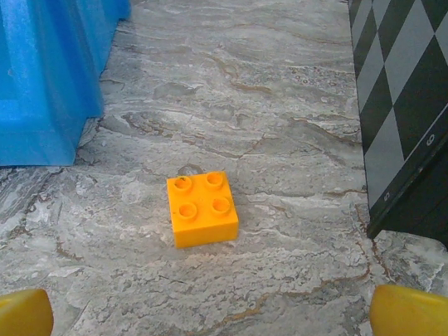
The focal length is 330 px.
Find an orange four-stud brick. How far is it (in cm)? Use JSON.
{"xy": [201, 208], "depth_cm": 15.9}
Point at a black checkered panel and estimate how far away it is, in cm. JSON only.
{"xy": [415, 106], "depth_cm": 14.5}
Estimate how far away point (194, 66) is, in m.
0.261
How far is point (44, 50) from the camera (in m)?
0.139
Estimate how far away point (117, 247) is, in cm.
16.5
